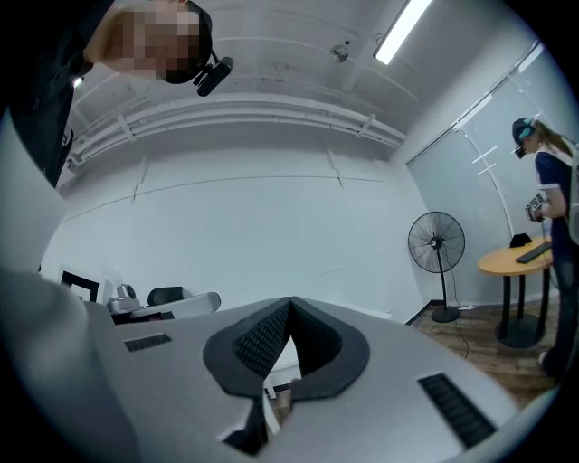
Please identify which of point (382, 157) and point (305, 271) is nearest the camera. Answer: Point (305, 271)
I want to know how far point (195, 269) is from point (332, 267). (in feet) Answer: 4 ft
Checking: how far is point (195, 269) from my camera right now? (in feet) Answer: 3 ft
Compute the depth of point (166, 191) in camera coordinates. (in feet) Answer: 4 ft
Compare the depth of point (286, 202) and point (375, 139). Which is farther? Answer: Point (375, 139)
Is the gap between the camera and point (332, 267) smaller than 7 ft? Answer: Yes
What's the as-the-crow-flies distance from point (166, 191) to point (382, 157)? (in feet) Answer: 11 ft
